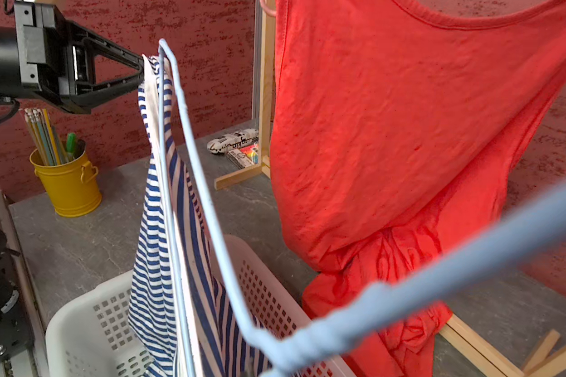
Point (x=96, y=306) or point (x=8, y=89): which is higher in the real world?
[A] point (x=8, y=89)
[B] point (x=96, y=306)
A
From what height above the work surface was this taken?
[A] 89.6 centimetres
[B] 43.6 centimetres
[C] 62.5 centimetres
B
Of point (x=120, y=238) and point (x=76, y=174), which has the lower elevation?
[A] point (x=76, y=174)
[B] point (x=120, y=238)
B
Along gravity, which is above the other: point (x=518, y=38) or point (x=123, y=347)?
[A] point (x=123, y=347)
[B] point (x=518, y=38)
B
